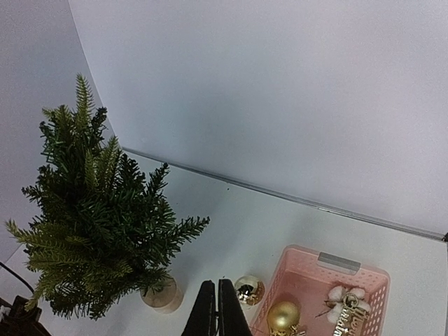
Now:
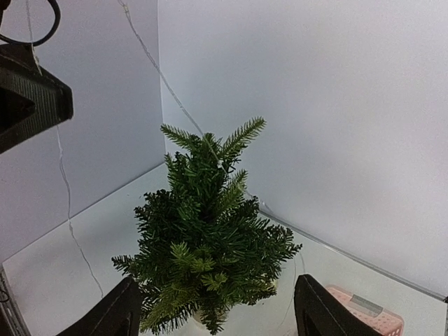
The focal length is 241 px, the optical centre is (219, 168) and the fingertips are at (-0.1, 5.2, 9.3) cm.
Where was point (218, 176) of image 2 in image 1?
[74, 148]
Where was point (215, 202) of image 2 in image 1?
[81, 176]
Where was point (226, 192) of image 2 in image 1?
[90, 163]
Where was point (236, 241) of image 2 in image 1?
[103, 218]
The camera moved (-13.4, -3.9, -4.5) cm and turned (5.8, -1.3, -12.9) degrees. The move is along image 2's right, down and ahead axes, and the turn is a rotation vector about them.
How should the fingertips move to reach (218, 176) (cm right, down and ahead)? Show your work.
In image 1: (74, 148)
Lens distortion: too large to triangulate
Estimated depth: about 26.3 cm
Right of the camera = (x - centre x) * depth / focal length = (218 - 219) * 26.3 / 241 = -0.1 cm
Down from the camera = (y - centre y) * depth / focal length = (176 - 168) * 26.3 / 241 = 0.9 cm
From the fingertips = (right, down, depth) - fingertips = (-0.1, 0.9, 26.3) - (-0.1, 5.2, 9.3) = (0.0, -4.3, 17.0) cm
Between the fingers? no
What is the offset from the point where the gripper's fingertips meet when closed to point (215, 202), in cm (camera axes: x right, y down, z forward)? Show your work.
In image 1: (81, 176)
Lens distortion: too large to triangulate
Estimated depth: about 27.0 cm
Right of the camera = (x - centre x) * depth / focal length = (215 - 219) * 27.0 / 241 = -0.4 cm
Down from the camera = (y - centre y) * depth / focal length = (202 - 168) * 27.0 / 241 = 3.8 cm
From the fingertips = (right, down, depth) - fingertips = (-0.4, 3.8, 27.0) - (-0.1, 5.2, 9.3) = (-0.3, -1.4, 17.7) cm
Between the fingers? no
